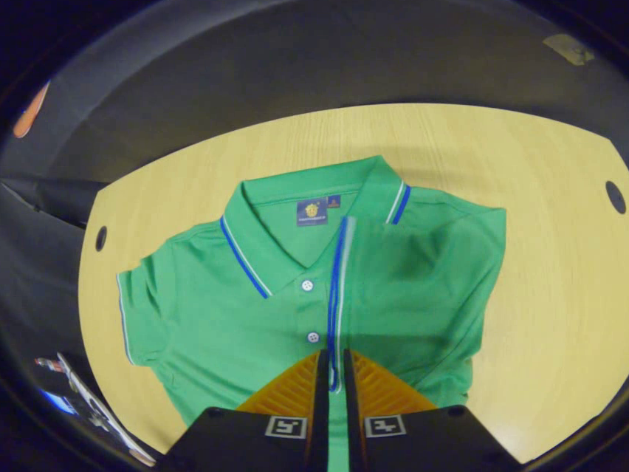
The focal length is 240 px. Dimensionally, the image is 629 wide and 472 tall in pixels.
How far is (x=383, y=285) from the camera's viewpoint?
164 mm

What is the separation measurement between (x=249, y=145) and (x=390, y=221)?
199 mm

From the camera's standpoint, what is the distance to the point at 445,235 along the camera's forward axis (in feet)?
0.535

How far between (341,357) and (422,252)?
0.356ft

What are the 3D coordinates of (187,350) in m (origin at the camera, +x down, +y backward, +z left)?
(0.132, -0.194, 0.136)

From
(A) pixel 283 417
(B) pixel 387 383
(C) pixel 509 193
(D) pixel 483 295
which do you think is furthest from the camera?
(C) pixel 509 193

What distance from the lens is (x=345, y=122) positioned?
0.782 ft

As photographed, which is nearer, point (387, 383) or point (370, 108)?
point (387, 383)

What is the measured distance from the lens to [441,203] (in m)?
0.175

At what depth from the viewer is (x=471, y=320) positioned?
13.4cm

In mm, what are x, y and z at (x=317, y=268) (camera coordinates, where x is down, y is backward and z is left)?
(29, -184, -2)

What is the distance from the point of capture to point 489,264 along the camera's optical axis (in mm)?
143

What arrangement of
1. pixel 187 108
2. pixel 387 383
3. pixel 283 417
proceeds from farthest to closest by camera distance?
pixel 187 108, pixel 387 383, pixel 283 417

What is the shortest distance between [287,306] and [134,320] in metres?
0.228

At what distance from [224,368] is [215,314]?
0.195ft

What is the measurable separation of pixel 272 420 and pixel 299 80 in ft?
0.983

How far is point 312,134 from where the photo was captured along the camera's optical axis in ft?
0.798

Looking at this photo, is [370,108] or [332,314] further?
[370,108]

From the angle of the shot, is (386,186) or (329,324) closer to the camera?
(329,324)

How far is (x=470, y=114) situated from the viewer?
205mm

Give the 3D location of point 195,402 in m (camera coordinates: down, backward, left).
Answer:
(0.207, -0.176, 0.140)

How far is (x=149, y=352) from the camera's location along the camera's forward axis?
8.02 inches

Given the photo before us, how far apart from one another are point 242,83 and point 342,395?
1.132 feet
